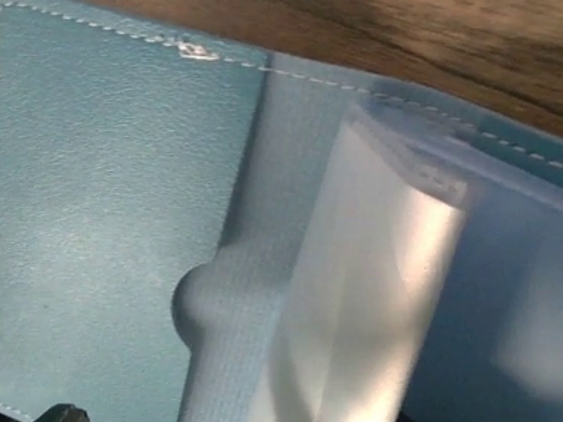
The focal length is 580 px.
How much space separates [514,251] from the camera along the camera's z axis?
92mm

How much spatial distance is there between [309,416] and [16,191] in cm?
7.4

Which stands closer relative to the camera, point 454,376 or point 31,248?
point 454,376

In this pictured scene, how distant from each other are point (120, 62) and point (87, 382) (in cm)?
7.1

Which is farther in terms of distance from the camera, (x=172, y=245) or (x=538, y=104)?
(x=172, y=245)

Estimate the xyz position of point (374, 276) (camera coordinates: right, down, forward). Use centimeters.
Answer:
(1.3, 1.0, 8.7)

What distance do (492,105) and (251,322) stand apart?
6.4cm

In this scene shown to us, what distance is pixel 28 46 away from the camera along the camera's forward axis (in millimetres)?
105

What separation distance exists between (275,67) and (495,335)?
0.197ft

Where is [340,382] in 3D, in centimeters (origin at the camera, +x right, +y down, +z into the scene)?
(0.9, 2.7, 9.2)

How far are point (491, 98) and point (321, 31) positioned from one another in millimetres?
39

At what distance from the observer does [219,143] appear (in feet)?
0.360

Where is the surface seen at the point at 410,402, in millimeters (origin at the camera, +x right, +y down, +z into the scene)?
(21, 32, 99)

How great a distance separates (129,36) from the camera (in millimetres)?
103

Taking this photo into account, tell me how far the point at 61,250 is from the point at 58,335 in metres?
0.021

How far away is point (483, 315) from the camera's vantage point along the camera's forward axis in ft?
0.310

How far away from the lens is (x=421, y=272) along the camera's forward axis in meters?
0.082

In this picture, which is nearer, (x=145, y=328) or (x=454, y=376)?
(x=454, y=376)

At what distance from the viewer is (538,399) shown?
0.300 feet

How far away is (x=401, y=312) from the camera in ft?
0.275

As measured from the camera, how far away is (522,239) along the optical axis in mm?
92
